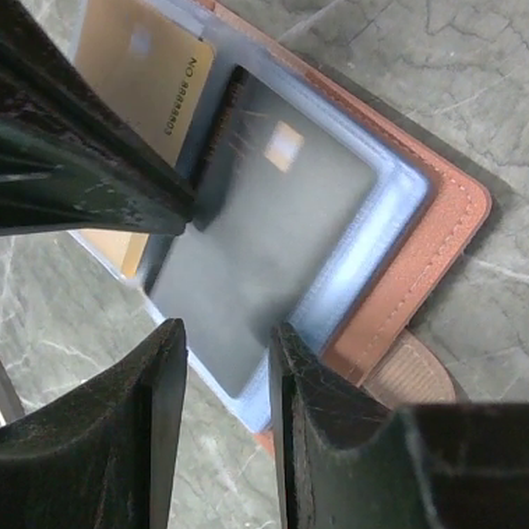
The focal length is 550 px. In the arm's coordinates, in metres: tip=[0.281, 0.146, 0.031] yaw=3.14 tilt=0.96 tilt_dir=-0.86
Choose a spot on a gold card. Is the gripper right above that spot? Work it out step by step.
Gold card: at (145, 66)
Spot straight below the gripper: (264, 316)
Gap right in the picture ≈ -0.044 m
Gap up in the picture ≈ 0.072 m
Picture right, in the arm's axes = (cos(yaw), sin(yaw)) = (cos(3.14), sin(3.14)) = (-1.000, 0.002)
Picture up, in the arm's axes = (-sin(yaw), cos(yaw)) = (-0.002, -1.000)
Move = gap right · picture right + gap up · picture up = -0.044 · (-1.000, 0.002) + 0.072 · (-0.002, -1.000) = (0.044, -0.072) m
Target = tip + move = (0.281, 0.146) + (0.044, -0.072) = (0.325, 0.074) m
Distance to move = √(0.044² + (-0.072)²) = 0.084 m
Lined up (within 0.02 m)? 0.084 ≥ 0.02, so no
